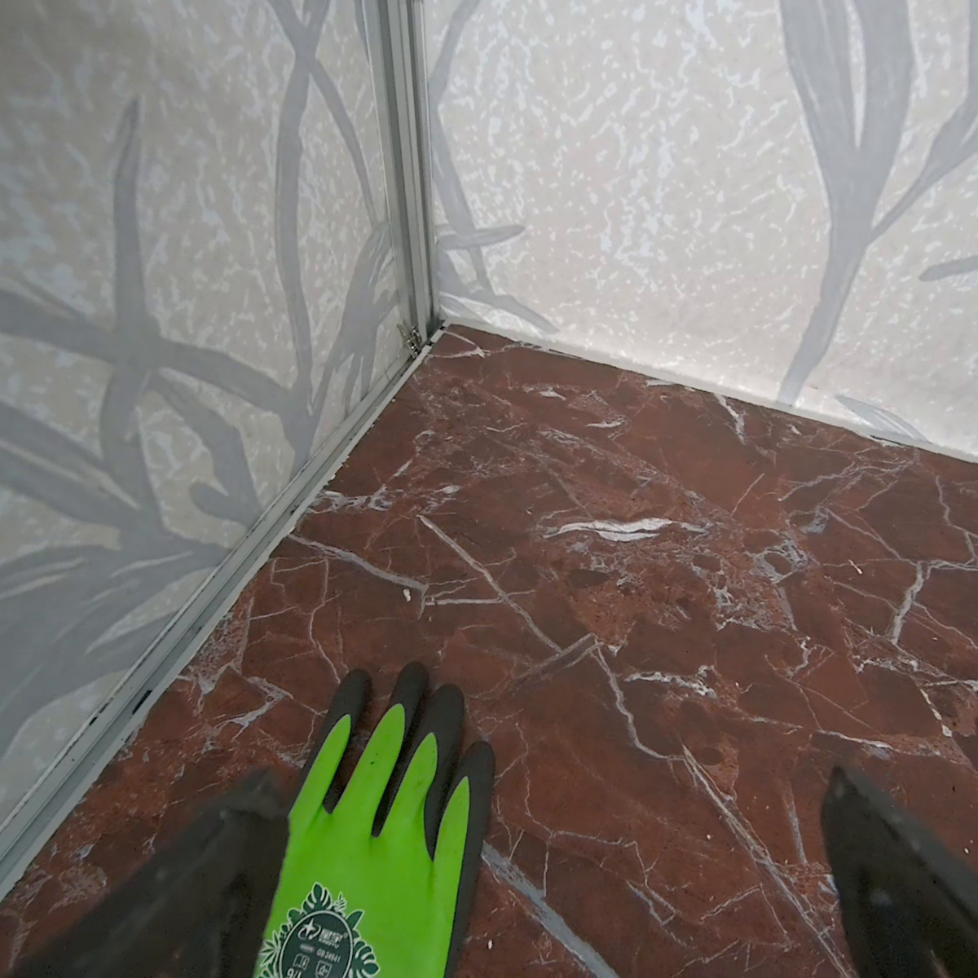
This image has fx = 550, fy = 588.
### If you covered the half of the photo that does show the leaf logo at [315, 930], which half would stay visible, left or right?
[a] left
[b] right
b

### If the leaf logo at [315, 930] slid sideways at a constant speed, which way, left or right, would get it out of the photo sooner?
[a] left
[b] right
a

